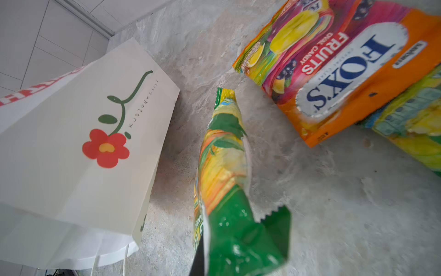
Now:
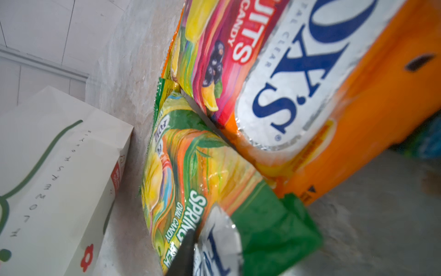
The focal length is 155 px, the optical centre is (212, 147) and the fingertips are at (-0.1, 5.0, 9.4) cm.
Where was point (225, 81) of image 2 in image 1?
[293, 80]
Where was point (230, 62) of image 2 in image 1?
[299, 72]
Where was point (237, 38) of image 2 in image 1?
[306, 62]
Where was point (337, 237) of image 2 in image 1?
[325, 164]
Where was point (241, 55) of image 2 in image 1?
[307, 70]
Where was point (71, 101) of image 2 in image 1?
[146, 56]
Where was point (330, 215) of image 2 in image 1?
[324, 155]
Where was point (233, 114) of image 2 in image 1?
[295, 97]
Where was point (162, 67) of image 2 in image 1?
[222, 56]
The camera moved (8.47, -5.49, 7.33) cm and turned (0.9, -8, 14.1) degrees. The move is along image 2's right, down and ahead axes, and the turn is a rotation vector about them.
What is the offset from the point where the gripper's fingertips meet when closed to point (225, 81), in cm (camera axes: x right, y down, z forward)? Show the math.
Same point in image 1: (293, 80)
Lens distortion: small
Without the rotation = (293, 80) rotated by (-0.9, 8, -14.1) degrees = (301, 56)
Disparity in x = 301 − 225 = 76 px
Pixels from centre = 301 − 212 = 89 px
Depth = (focal length × move right − pixels from centre × move ahead) ÷ disparity = (155 × 8.47 − 89 × 7.33) ÷ 76 = (1312.85 − 652.37) ÷ 76 = 660.48 ÷ 76 = 8.7 cm
Right of the camera ≈ 0.7 cm
Down from the camera ≈ -3.5 cm
From the fingertips = (right, down, depth) − fingertips = (0.7, -3.5, 8.7) − (-0.1, 5.0, 9.4) = (0.8, -8.5, -0.7) cm
Would closing now pinch that exact spot? no
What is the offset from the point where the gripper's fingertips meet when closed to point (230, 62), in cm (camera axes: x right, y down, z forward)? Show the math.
Same point in image 1: (299, 72)
Lens distortion: small
Without the rotation = (299, 72) rotated by (-0.9, 8, -14.1) degrees = (306, 46)
Disparity in x = 306 − 230 = 76 px
Pixels from centre = 306 − 212 = 94 px
Depth = (focal length × move right − pixels from centre × move ahead) ÷ disparity = (155 × 8.47 − 94 × 7.33) ÷ 76 = (1312.85 − 689.02) ÷ 76 = 623.83 ÷ 76 = 8.2 cm
Right of the camera ≈ 1.0 cm
Down from the camera ≈ -4.2 cm
From the fingertips = (right, down, depth) − fingertips = (1.0, -4.2, 8.2) − (-0.1, 5.0, 9.4) = (1.1, -9.2, -1.2) cm
Would closing now pinch that exact spot? no
